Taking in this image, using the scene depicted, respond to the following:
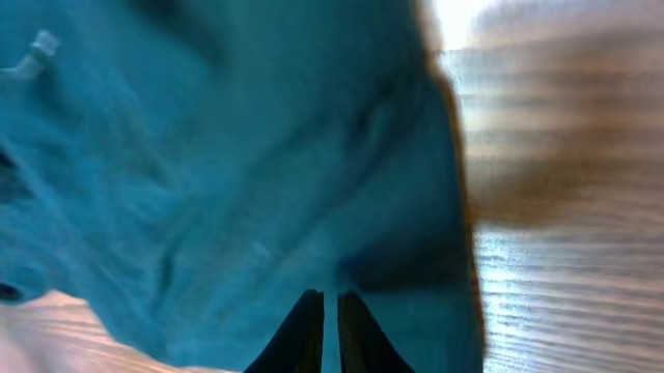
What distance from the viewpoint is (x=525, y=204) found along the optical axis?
9.3cm

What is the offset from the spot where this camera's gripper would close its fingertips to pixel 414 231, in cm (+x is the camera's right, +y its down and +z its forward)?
(2.8, -2.0, 1.5)

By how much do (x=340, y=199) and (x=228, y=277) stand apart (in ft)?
0.244

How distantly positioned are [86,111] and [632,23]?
0.203 meters

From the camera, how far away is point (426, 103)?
95mm

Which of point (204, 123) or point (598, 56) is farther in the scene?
point (204, 123)

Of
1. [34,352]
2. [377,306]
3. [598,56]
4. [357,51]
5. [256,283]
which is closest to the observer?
[598,56]

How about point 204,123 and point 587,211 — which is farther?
point 204,123

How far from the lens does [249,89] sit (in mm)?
115

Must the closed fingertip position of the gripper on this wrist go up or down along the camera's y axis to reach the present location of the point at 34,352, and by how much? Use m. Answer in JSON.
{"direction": "down", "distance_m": 0.151}

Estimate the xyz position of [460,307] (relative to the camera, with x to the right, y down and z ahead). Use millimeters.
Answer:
(44, 41, 112)

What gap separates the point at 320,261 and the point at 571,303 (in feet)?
0.264

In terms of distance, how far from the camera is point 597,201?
8.5 cm

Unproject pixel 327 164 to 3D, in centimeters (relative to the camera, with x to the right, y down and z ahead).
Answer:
(-0.1, -0.7, 11.2)

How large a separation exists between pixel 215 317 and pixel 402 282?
0.342 ft

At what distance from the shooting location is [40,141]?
7.33 inches

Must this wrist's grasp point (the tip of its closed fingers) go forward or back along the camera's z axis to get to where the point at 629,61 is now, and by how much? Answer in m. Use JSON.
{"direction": "back", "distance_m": 0.021}

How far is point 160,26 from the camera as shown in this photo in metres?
0.122

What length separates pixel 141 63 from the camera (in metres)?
0.132

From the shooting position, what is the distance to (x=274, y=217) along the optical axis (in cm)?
13.1

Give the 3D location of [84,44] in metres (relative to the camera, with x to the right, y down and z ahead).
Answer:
(-0.105, -0.061, 0.143)

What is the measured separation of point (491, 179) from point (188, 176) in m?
0.116

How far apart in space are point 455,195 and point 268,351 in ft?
0.226

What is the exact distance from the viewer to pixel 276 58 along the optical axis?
0.106m

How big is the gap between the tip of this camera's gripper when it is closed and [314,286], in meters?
0.040

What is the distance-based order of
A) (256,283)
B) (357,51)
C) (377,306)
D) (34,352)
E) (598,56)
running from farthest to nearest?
1. (34,352)
2. (256,283)
3. (377,306)
4. (357,51)
5. (598,56)

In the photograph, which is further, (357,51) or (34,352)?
(34,352)
